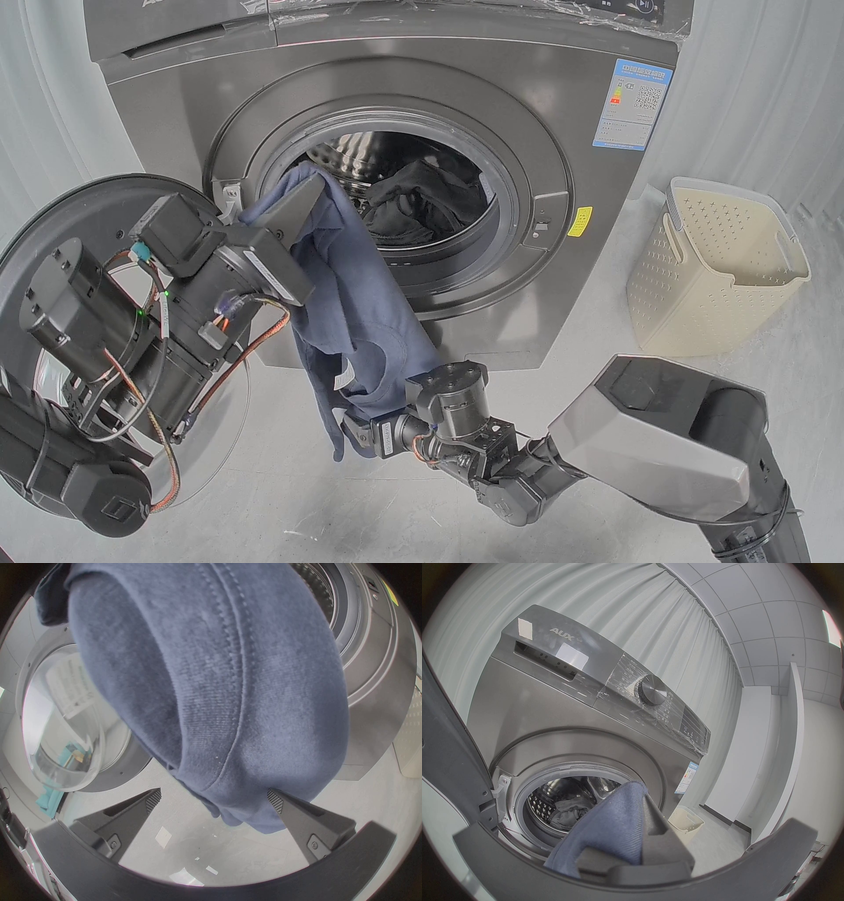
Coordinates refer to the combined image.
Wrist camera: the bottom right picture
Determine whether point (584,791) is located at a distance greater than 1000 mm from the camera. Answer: No
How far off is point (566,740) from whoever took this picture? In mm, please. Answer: Approximately 174 mm.
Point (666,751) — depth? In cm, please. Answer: 26 cm, roughly.
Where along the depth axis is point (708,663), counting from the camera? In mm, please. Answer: It's roughly 1114 mm from the lens.
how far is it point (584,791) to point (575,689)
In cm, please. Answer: It's about 50 cm.
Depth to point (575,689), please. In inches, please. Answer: Point (575,689) sits about 6 in away.
